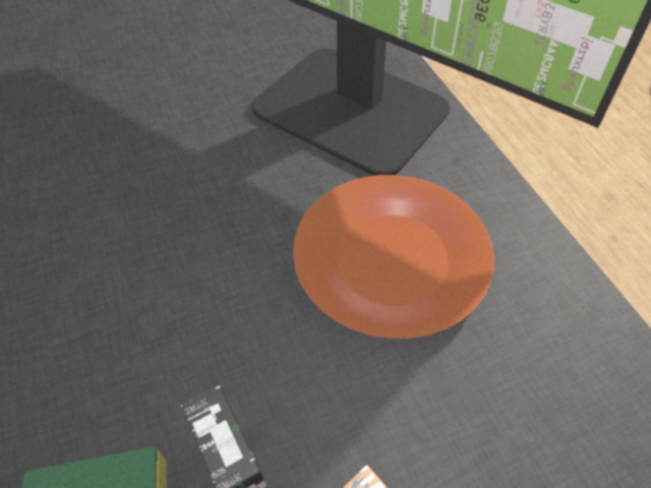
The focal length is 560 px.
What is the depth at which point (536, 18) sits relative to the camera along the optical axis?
499mm

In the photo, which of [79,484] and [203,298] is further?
[203,298]

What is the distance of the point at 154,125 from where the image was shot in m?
0.726

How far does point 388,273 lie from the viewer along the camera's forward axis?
0.581m

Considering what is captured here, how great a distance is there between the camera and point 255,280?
58.5 cm

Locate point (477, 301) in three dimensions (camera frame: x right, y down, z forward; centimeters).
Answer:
(14.8, 5.6, 53.9)

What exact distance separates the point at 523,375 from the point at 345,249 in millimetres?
218

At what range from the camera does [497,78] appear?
1.859ft

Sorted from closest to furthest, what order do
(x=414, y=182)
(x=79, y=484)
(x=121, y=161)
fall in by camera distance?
(x=79, y=484), (x=414, y=182), (x=121, y=161)

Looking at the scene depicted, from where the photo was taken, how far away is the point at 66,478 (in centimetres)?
44.1

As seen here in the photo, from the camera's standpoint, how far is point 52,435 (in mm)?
496

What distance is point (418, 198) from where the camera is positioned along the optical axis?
629 millimetres

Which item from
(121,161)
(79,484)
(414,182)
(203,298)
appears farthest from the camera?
(121,161)

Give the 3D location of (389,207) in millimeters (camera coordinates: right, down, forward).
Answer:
(72, -41, 630)

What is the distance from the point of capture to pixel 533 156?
1983 millimetres

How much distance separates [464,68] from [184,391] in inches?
16.64

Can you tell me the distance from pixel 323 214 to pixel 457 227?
14.6 cm

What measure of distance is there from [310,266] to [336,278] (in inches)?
1.12

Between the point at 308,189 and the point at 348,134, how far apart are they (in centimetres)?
9.5

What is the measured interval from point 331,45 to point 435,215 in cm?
34.9

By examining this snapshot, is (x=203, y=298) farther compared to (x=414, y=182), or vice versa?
(x=414, y=182)

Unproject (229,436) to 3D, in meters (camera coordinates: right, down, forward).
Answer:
(-0.067, 0.136, 0.403)
